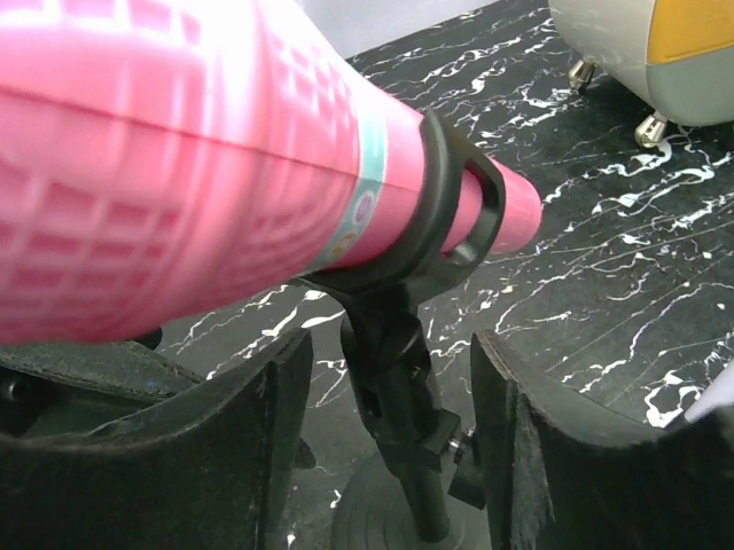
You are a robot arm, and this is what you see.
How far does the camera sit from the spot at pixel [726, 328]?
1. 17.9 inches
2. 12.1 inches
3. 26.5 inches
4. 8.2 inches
2.
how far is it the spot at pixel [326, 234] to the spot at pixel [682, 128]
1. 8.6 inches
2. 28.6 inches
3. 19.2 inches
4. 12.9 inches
3.
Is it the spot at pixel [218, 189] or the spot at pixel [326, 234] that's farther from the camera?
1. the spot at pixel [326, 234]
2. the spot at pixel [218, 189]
1.
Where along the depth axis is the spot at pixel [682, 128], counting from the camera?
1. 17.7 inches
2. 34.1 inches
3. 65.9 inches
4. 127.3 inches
1.
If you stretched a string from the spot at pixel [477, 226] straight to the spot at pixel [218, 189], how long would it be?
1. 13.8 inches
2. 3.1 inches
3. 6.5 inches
2.
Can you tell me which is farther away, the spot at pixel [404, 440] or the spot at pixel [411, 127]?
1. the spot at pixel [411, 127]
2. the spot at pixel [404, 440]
2.
